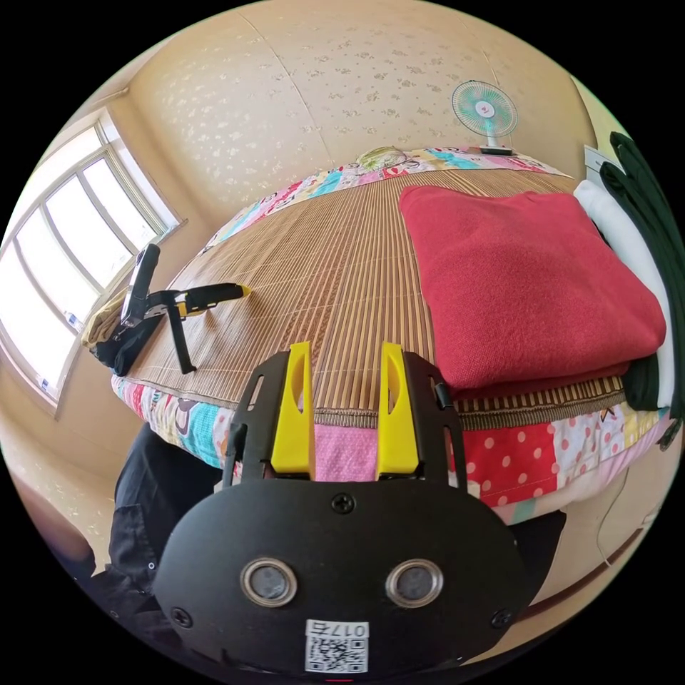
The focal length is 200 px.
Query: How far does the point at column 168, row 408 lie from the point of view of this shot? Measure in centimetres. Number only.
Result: 30.2
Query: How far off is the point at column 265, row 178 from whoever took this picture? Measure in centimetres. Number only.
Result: 135.5
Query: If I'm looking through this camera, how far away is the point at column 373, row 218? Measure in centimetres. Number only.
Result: 43.6
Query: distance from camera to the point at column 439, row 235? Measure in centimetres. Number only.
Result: 17.5
